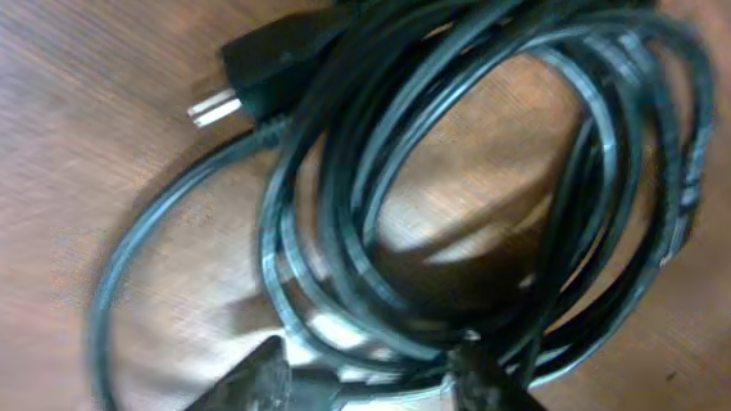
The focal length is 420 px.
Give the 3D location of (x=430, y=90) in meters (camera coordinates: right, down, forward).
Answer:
(0.015, -0.027, 0.099)

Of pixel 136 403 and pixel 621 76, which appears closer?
pixel 621 76

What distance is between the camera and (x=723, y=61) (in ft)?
0.444

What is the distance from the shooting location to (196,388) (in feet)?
0.461

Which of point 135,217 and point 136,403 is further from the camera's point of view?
point 136,403

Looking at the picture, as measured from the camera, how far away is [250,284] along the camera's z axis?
5.12 inches

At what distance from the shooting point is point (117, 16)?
0.321 ft

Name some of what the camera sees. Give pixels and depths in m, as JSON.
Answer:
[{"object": "black plug", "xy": [269, 64], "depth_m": 0.096}]

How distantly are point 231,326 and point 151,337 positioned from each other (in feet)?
0.078

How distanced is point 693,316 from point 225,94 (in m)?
0.214

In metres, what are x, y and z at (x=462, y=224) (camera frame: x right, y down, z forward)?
(0.032, 0.006, 0.138)

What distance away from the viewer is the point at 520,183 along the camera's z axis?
0.448 feet

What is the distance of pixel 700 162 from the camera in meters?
0.134

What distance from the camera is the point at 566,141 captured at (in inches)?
5.30

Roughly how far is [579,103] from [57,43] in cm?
14.3

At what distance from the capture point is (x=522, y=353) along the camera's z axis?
137 millimetres

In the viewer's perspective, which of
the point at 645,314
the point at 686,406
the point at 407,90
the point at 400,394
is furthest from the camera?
the point at 686,406

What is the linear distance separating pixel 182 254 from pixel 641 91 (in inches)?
5.57
